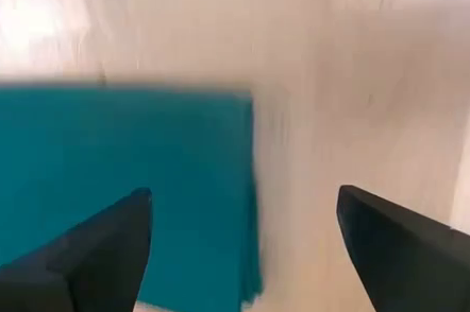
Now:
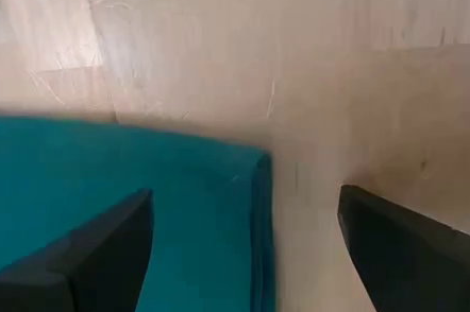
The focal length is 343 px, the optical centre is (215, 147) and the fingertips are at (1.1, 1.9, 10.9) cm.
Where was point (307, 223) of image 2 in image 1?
[286, 157]
